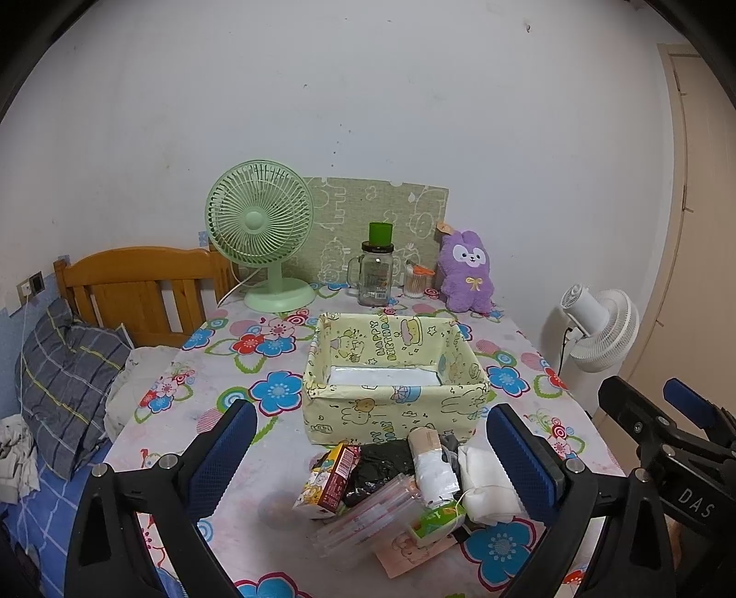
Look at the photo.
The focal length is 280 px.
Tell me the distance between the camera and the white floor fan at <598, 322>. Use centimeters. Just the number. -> 64.4
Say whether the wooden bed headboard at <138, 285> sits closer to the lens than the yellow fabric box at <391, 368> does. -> Nope
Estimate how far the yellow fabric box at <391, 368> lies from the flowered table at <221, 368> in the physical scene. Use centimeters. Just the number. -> 27.6
